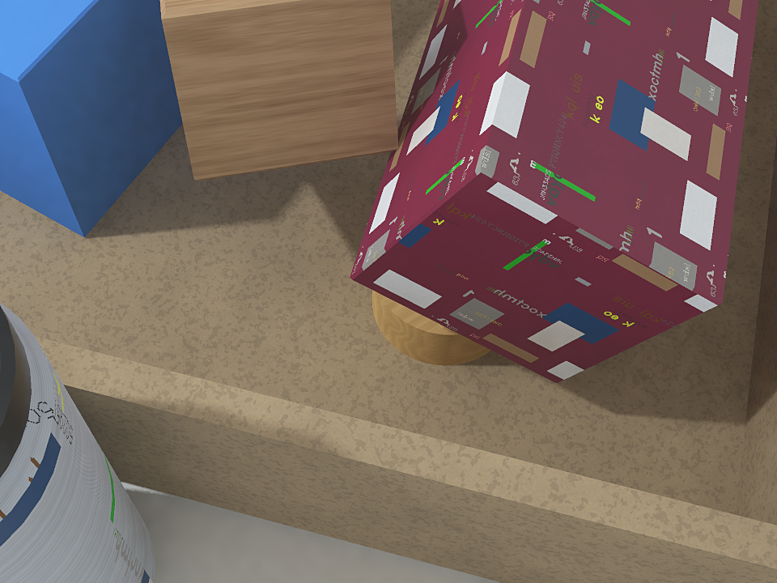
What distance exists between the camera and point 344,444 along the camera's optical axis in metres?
0.270

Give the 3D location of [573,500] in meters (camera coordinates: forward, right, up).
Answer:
(0.265, 0.045, -0.051)

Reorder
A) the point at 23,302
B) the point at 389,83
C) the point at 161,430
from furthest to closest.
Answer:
the point at 23,302 → the point at 389,83 → the point at 161,430

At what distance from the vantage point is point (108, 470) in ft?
0.885

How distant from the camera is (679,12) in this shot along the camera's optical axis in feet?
1.020

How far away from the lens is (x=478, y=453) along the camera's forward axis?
270mm

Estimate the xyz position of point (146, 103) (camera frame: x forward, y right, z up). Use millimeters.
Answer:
(375, -83, 65)

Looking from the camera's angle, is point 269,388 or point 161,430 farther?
point 269,388

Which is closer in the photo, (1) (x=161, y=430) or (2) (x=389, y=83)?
(1) (x=161, y=430)

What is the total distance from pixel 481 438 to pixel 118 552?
12.4 centimetres

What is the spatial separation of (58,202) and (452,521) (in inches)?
6.87

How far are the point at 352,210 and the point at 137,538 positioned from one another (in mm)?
144

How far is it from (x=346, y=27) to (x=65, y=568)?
159 millimetres

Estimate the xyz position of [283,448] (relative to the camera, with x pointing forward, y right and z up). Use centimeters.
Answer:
(27.5, -2.6, -4.0)

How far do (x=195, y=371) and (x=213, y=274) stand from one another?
3.7 cm

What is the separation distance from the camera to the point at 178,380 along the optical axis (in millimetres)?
277

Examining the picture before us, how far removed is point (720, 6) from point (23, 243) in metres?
0.242

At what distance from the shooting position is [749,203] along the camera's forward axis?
39.4 centimetres

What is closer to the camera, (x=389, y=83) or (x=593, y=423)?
(x=389, y=83)

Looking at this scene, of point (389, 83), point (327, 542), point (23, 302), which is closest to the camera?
point (389, 83)

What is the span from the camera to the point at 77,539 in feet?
0.794

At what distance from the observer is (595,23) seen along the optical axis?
0.292 m

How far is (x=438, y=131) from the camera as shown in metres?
0.300
